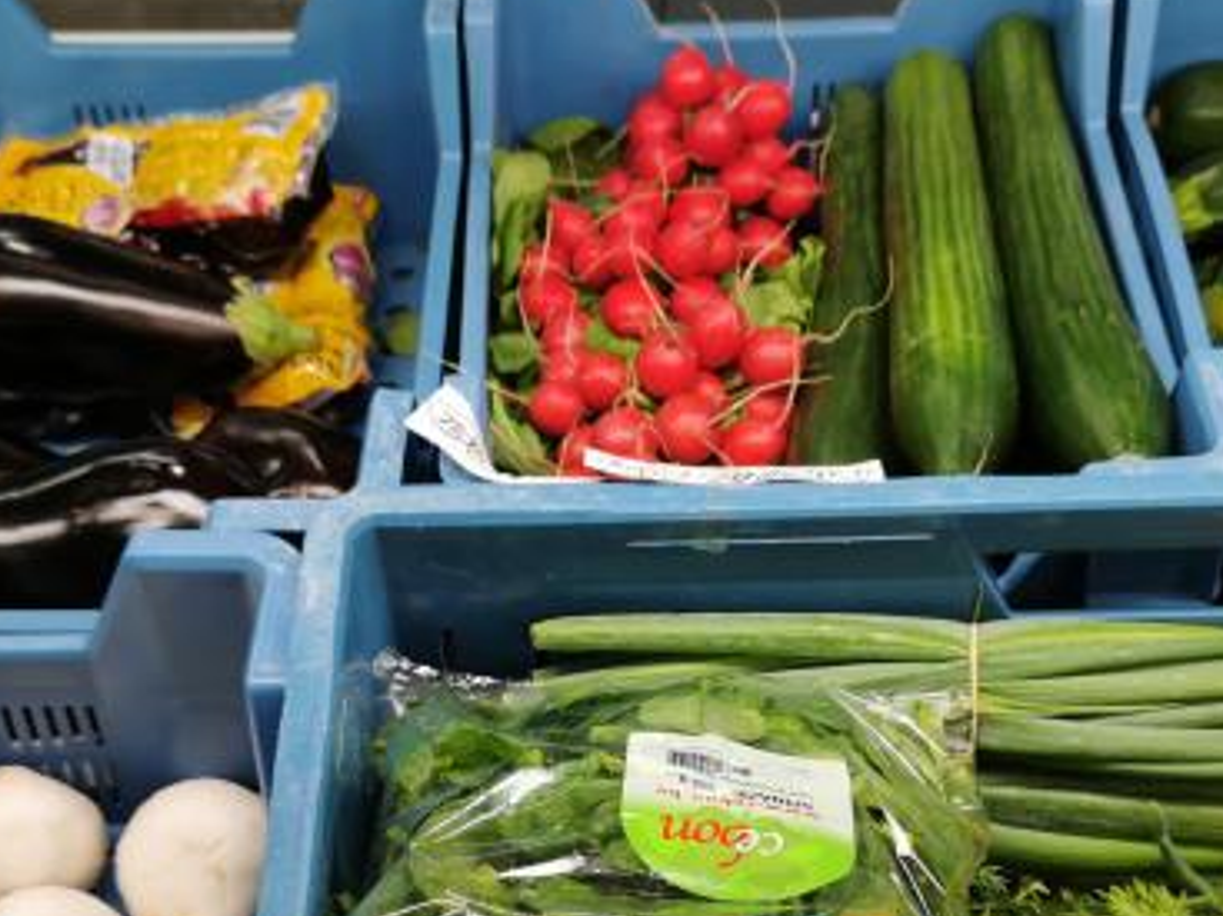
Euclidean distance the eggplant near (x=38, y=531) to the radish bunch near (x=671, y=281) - 26.3 cm
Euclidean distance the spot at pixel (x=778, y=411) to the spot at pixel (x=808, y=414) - 1.2 cm
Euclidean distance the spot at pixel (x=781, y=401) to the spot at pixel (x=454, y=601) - 18.5 cm
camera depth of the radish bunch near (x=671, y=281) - 89.1 cm
